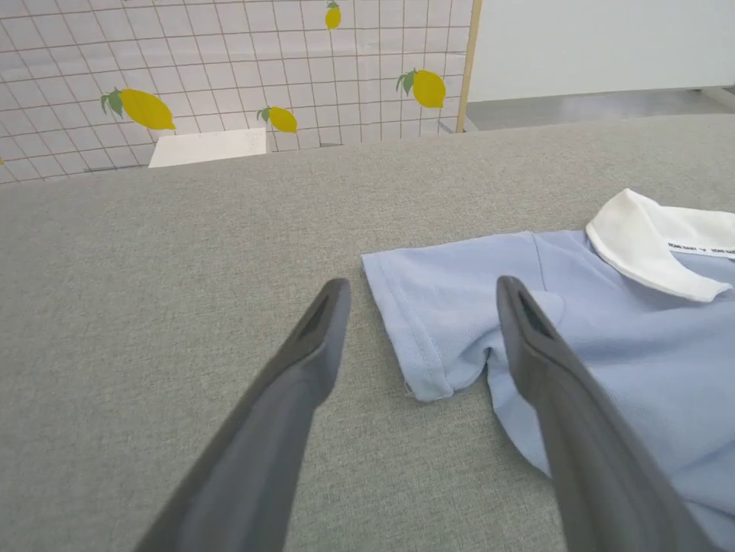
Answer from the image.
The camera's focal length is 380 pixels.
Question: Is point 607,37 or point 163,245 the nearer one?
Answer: point 163,245

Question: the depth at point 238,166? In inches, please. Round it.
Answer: roughly 14 inches

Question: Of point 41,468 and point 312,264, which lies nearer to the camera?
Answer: point 41,468

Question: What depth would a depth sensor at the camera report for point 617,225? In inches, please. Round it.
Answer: roughly 10 inches

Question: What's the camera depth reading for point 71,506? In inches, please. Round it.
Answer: roughly 7 inches

